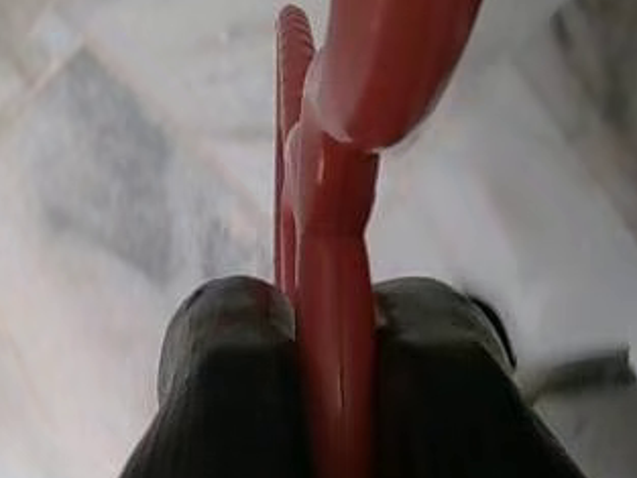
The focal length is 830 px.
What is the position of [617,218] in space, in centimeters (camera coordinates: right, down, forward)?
(22.1, -1.4, 62.9)

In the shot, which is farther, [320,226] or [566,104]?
[566,104]

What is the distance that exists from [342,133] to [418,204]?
1.894 ft

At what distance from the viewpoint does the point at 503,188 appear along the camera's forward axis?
2.079 ft

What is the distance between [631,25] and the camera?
633mm

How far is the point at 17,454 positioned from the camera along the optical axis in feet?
2.143

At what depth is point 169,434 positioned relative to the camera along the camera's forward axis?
2.48 inches

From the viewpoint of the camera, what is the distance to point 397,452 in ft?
0.213

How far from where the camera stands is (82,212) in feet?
2.141

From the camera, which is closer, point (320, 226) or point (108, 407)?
point (320, 226)

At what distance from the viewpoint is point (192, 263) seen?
646 mm

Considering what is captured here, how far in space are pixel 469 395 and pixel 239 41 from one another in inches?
24.00

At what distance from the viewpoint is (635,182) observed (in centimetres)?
62.9

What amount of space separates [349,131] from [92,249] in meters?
0.616

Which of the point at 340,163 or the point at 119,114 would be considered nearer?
the point at 340,163

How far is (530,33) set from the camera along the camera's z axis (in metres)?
0.637

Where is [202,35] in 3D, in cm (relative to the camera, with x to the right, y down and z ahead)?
(-9.1, -15.9, 65.0)

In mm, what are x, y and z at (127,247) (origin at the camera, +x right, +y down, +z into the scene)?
(-152, 7, 650)

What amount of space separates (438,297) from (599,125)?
1.937ft

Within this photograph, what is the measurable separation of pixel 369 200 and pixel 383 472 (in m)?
0.024

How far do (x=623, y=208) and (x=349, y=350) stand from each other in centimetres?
60.0
